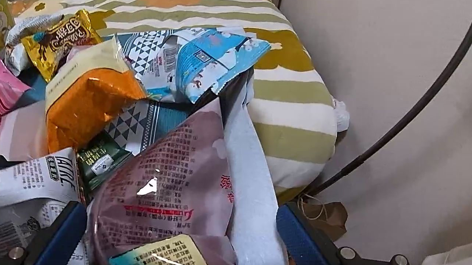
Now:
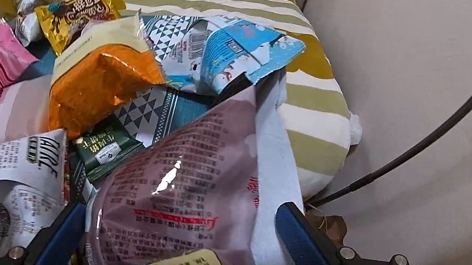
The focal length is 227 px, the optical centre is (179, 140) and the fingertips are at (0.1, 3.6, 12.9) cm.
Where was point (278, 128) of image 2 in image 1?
[245, 123]
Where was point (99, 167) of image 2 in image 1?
[96, 178]
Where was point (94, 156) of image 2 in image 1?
[90, 169]
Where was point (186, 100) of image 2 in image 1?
[167, 109]
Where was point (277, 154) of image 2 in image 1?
[246, 146]
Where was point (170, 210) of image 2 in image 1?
[152, 204]
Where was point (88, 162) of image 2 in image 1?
[87, 174]
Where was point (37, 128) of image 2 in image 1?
[37, 149]
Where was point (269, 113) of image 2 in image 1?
[238, 112]
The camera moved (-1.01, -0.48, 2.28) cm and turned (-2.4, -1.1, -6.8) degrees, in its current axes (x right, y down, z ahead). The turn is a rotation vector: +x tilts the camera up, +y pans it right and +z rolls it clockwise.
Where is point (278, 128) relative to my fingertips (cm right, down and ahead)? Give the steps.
Match in image 1: (245, 123)
Lens distortion: too large to triangulate
Estimated depth ≈ 13.9 cm
Right of the camera ≈ 6.5 cm
Down from the camera ≈ -0.8 cm
From the fingertips = (right, down, depth) − fingertips = (6.5, -0.8, 13.9) − (0.1, 3.6, 12.9) = (6.4, -4.4, 1.0) cm
Between the fingers? no
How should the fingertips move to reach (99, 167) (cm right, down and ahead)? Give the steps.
Match in image 1: (96, 178)
Lens distortion: small
Corrected for the turn = (96, 178) rotated by (2.4, 1.1, 6.8) degrees = (98, 158)
Shift in y = 158 − 167 = -9 px, too small to triangulate
Estimated depth ≈ 17.2 cm
Right of the camera ≈ -6.3 cm
Down from the camera ≈ 2.2 cm
From the fingertips = (right, down, depth) − fingertips = (-6.3, 2.2, 17.2) − (0.1, 3.6, 12.9) = (-6.4, -1.4, 4.3) cm
Between the fingers? no
